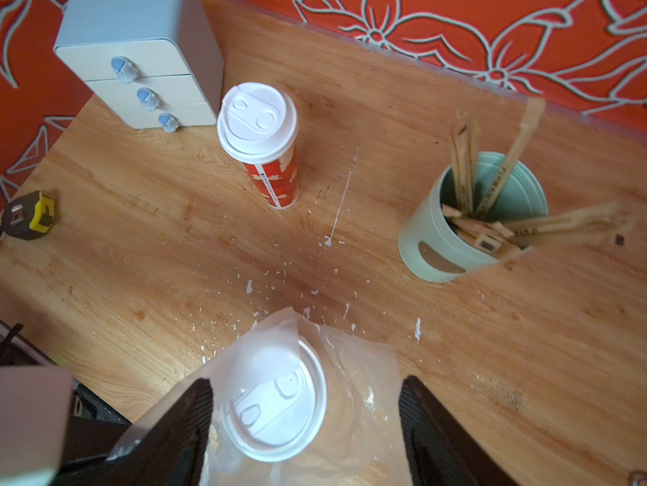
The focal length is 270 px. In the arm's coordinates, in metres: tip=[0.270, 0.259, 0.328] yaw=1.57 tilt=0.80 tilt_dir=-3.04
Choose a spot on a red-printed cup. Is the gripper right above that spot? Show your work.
Red-printed cup: at (256, 117)
Where the gripper would land: (329, 352)
Offset right in the picture ≈ -0.070 m
Offset up in the picture ≈ 0.225 m
Picture right, in the arm's axes = (cos(yaw), sin(yaw)) = (cos(1.57), sin(1.57)) = (0.001, 1.000)
Picture up, in the arm's axes = (-sin(yaw), cos(yaw)) = (-1.000, 0.001)
Move = offset right × picture right + offset up × picture up = -0.070 × (0.001, 1.000) + 0.225 × (-1.000, 0.001) = (-0.225, -0.070) m
Goal = tip + move = (0.270, 0.259) + (-0.225, -0.070) = (0.045, 0.189) m
Distance to move = √((-0.225)² + (-0.070)²) = 0.236 m
Lined up (within 0.02 m)? 0.236 ≥ 0.02, so no
